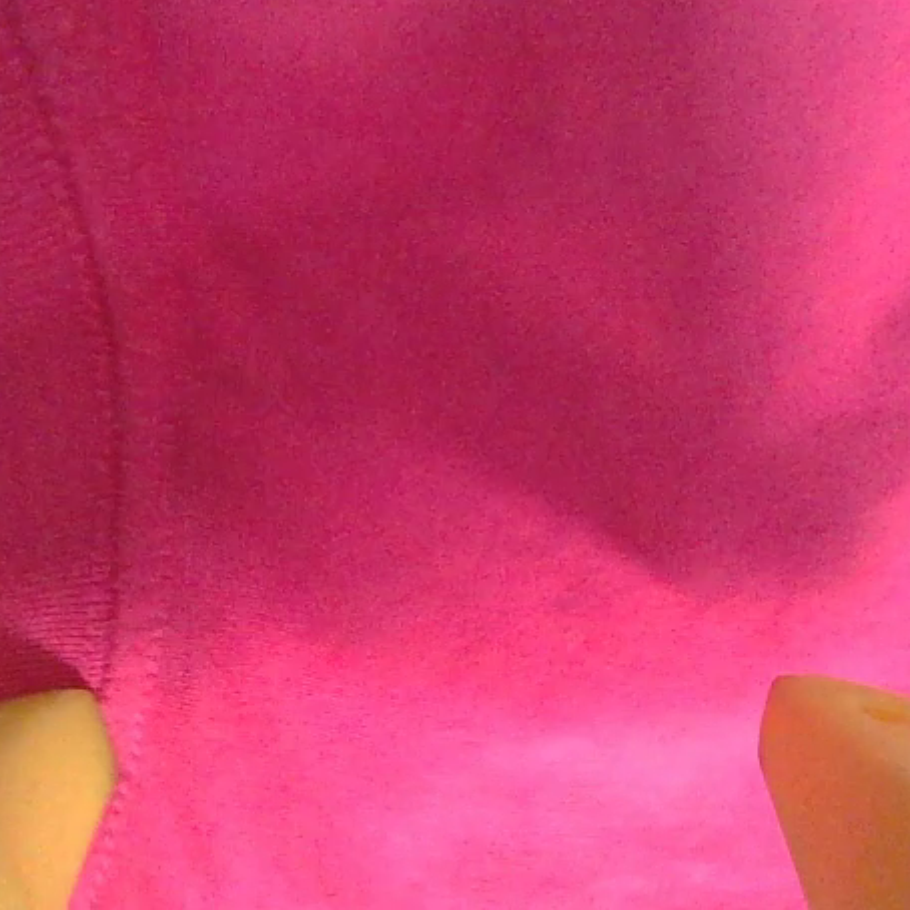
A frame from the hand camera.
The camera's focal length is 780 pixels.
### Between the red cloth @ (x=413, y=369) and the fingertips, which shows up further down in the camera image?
The fingertips

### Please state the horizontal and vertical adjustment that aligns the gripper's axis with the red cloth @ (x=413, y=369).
Left: 0.1 inches, then up: 1.6 inches

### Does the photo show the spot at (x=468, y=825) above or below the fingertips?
Below

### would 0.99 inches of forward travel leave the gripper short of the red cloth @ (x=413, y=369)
No

